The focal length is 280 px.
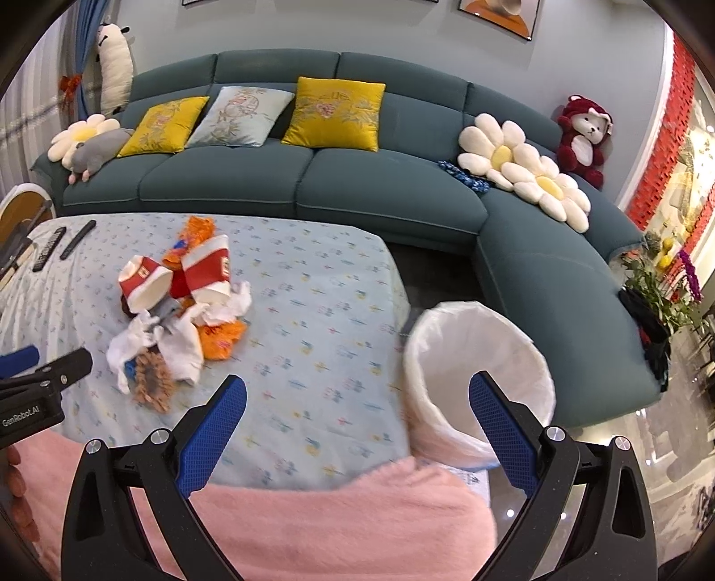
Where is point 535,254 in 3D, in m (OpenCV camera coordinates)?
(0.551, -0.145, 0.733)

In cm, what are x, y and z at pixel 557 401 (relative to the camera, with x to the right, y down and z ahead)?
(42.4, 21.7, 45.5)

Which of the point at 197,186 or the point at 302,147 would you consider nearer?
the point at 197,186

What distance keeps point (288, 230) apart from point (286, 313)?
219 mm

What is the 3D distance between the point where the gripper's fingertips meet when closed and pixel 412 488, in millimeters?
195

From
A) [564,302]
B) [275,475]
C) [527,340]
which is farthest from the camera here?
[564,302]

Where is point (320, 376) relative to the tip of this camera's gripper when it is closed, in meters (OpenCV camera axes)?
(-0.051, 0.060, 0.210)

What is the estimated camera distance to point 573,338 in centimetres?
51.1

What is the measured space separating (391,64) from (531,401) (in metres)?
1.527

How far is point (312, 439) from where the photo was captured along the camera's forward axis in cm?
28.3

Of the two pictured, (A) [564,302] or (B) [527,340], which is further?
(A) [564,302]

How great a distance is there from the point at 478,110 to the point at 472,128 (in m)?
0.196

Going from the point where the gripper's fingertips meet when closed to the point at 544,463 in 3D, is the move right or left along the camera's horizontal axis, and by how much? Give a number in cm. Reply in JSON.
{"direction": "right", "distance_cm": 5.4}

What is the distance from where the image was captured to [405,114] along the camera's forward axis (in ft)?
3.747

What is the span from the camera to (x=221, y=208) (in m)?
0.868

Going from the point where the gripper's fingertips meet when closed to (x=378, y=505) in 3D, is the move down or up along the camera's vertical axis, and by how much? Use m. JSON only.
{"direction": "down", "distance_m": 0.164}

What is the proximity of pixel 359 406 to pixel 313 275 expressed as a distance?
0.764 feet

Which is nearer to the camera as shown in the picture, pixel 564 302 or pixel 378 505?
pixel 378 505

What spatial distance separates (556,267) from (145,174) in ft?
5.158

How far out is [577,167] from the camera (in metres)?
1.166

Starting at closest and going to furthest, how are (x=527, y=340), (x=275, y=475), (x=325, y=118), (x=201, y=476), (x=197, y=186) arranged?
(x=201, y=476) < (x=275, y=475) < (x=527, y=340) < (x=197, y=186) < (x=325, y=118)

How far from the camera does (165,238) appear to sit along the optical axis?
0.473 metres

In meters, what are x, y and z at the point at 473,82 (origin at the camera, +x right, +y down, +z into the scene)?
(0.655, -1.260, 1.125)

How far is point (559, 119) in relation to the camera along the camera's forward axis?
111.0cm

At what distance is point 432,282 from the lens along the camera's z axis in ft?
3.888

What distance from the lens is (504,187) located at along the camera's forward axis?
109.4cm

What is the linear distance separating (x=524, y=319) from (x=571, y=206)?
84.6 cm
